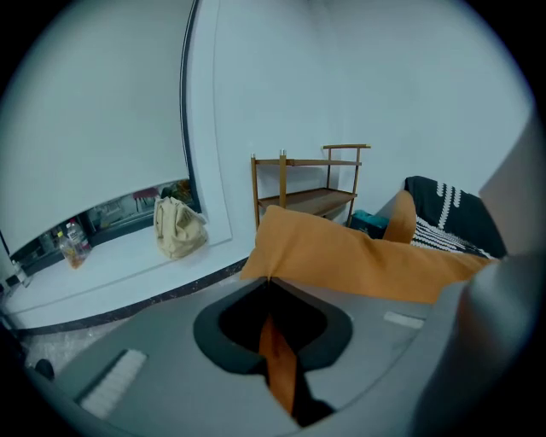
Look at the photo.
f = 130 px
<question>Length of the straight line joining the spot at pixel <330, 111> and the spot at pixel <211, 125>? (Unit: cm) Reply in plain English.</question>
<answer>Estimated: 96.8cm.</answer>
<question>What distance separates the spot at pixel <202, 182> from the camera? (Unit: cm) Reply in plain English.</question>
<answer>About 51.1cm.</answer>
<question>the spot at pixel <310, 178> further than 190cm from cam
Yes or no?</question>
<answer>no</answer>
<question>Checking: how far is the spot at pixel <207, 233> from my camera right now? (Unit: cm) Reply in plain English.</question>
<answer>Roughly 59.5cm.</answer>
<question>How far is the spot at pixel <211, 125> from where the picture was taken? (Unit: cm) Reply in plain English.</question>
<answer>About 44.6cm.</answer>
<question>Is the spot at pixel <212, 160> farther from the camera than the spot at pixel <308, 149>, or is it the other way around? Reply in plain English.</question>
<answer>The spot at pixel <308, 149> is the farther one.</answer>
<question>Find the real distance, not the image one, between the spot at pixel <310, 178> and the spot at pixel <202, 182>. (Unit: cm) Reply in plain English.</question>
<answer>About 73.5cm.</answer>
